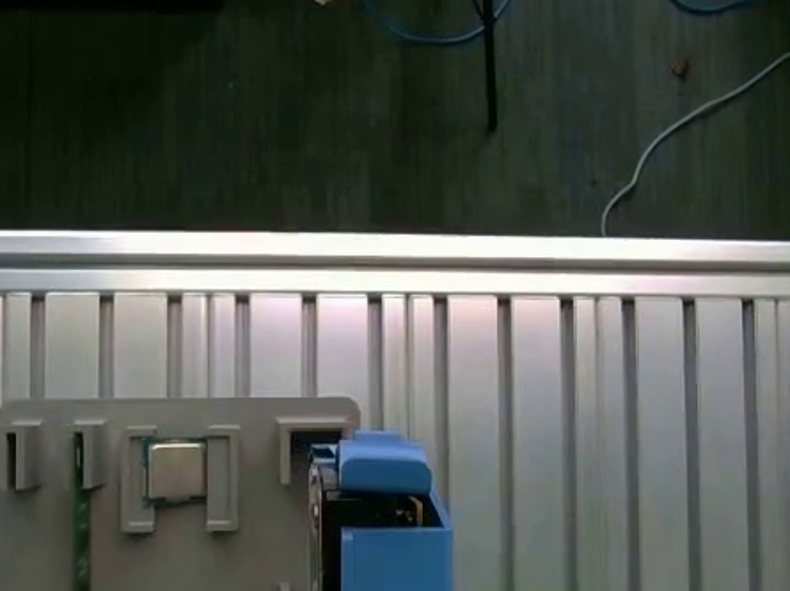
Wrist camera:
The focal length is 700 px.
**Question:** Suppose the square silver chip @ (178, 472) gets towed away from the disk. Which side of the square silver chip @ (178, 472) is at the front, left or right?
A) left B) right
**Answer:** A

**Question:** If the square silver chip @ (178, 472) were shoved straight away from the disk, which way would it slide in the camera's view, right or left?
A) right B) left
**Answer:** B

**Question:** Which statement about distance from the camera is false: the square silver chip @ (178, 472) is nearer or the disk is nearer?
A) the square silver chip is nearer B) the disk is nearer
**Answer:** A

